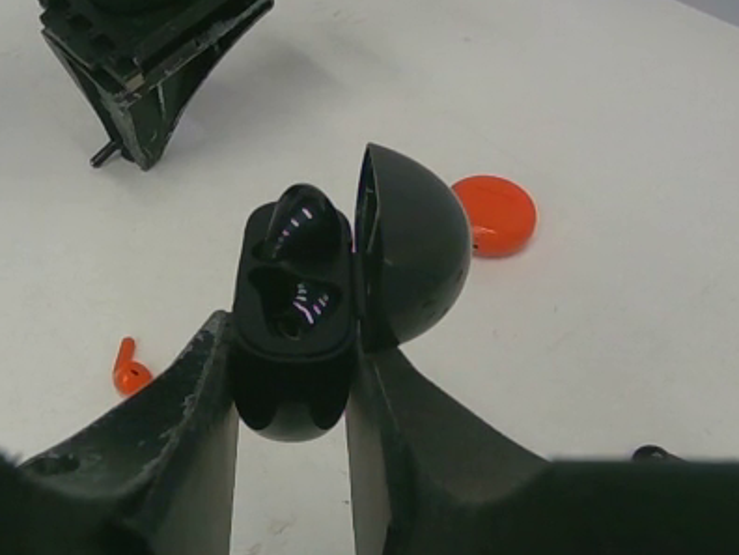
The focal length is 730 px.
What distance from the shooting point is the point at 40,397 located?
30.5cm

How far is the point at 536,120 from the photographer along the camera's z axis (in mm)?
464

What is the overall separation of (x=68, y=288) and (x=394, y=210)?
27.7 cm

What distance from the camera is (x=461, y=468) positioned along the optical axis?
2.97 inches

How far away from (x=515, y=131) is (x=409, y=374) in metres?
0.370

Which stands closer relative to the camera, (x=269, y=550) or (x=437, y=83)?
(x=269, y=550)

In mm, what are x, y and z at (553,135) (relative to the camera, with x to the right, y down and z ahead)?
(112, -88, 454)

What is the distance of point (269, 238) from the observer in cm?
12.8

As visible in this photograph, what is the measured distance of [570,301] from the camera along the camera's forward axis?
36.4 centimetres

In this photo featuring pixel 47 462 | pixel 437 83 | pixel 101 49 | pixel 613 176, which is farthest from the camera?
pixel 437 83

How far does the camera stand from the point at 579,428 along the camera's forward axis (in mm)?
317

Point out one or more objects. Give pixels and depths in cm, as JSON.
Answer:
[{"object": "black charging case", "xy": [295, 320], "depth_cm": 11.9}]

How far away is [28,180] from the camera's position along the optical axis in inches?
15.59

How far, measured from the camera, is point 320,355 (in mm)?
113

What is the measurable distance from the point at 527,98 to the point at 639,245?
13.7 centimetres

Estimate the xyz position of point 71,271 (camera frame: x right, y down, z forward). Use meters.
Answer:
(-0.150, -0.003, 0.353)

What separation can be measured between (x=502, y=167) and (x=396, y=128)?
0.229 ft
